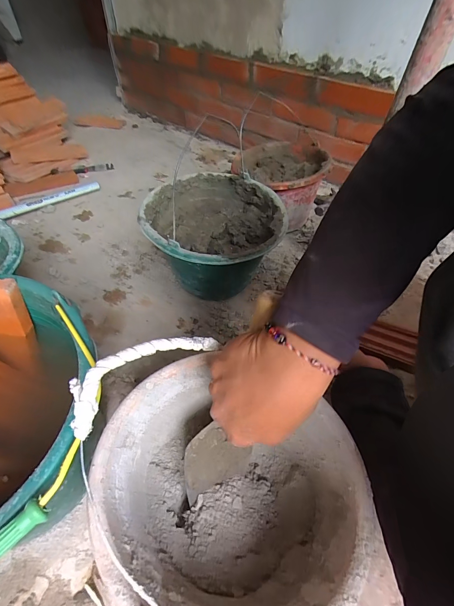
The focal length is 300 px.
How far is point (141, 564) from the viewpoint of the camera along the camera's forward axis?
252 millimetres

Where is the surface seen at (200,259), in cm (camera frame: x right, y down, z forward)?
(-4.2, -6.9, 47.5)

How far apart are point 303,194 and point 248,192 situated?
15.4 centimetres

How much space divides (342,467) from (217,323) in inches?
13.96

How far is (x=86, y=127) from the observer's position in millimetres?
1312

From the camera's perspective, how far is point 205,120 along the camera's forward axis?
122.0cm

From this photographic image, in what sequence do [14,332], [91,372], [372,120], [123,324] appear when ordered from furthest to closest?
[372,120]
[123,324]
[14,332]
[91,372]

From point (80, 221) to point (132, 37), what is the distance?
0.917 meters

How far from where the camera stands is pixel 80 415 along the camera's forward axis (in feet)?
0.710

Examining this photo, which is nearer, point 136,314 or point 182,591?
point 182,591

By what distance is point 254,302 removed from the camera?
652 mm

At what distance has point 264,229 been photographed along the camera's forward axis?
0.599 metres

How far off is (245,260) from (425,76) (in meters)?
0.362

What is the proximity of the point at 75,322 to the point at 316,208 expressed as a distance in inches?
29.92

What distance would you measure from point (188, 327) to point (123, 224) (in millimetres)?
405

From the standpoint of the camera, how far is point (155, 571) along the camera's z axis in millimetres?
259

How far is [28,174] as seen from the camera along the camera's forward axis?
97.4cm

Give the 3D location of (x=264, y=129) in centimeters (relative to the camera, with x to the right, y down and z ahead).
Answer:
(13.5, -61.4, 105.3)

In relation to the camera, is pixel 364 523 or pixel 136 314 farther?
pixel 136 314

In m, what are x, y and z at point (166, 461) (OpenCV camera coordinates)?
(-0.076, 0.199, 0.373)

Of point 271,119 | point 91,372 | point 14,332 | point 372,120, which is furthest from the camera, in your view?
point 271,119

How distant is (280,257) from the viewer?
74.5 centimetres
